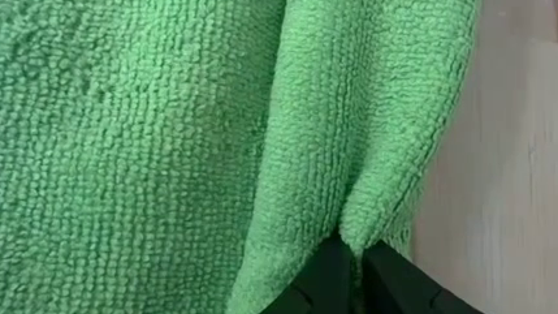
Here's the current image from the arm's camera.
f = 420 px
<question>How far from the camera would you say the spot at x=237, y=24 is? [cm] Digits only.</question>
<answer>11.7</answer>
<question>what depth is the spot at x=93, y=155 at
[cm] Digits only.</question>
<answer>10.9</answer>
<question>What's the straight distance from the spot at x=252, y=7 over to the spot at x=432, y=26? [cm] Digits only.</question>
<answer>5.0</answer>
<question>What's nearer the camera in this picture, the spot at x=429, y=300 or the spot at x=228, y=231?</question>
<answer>spot at x=429, y=300</answer>
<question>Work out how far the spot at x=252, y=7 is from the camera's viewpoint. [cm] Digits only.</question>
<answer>12.0</answer>
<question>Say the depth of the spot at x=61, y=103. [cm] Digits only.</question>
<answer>11.1</answer>
